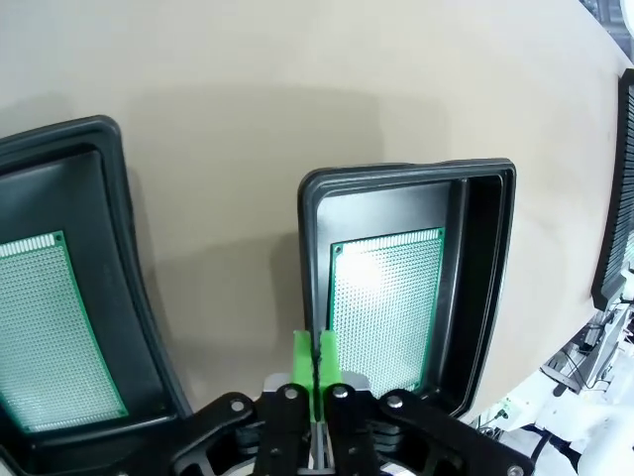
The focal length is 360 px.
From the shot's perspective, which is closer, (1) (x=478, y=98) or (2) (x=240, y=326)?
(2) (x=240, y=326)

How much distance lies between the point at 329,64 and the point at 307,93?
23mm

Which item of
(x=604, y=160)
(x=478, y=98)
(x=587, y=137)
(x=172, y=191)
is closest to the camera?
(x=172, y=191)

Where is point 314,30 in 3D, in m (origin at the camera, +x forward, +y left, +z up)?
(0.176, 0.002, 0.119)

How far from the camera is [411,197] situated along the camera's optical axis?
159mm

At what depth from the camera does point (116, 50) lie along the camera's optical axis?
0.433 ft

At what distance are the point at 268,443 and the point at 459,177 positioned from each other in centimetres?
12.4

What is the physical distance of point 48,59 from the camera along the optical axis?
116 mm

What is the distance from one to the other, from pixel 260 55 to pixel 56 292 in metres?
0.161

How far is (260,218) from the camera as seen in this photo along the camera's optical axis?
0.195 metres

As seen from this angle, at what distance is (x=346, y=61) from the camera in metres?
0.191

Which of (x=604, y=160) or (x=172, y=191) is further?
(x=604, y=160)

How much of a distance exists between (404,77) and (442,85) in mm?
38

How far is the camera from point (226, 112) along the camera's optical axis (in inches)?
6.63

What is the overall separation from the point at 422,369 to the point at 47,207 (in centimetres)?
22.4

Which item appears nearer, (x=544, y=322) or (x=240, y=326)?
(x=240, y=326)

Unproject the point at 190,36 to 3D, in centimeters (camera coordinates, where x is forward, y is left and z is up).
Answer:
(14.7, 6.2, 10.1)

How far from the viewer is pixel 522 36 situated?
10.44 inches

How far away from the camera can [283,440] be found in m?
0.088

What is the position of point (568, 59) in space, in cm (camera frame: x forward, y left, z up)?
(31.9, -30.9, 22.6)

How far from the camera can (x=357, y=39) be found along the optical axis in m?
0.190

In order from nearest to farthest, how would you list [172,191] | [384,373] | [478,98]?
1. [172,191]
2. [384,373]
3. [478,98]
